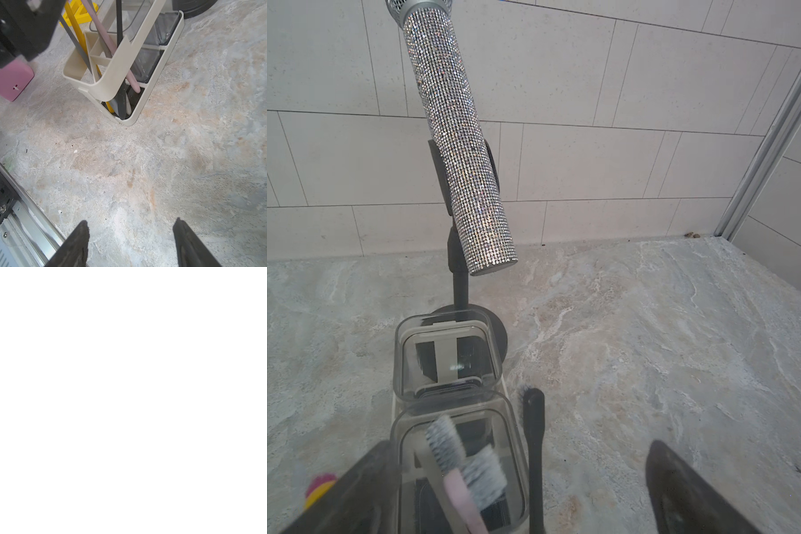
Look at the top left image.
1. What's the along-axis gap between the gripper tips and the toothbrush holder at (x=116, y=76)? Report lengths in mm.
Roughly 146 millimetres.
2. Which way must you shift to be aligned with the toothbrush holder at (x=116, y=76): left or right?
For the toothbrush holder at (x=116, y=76), it's left.
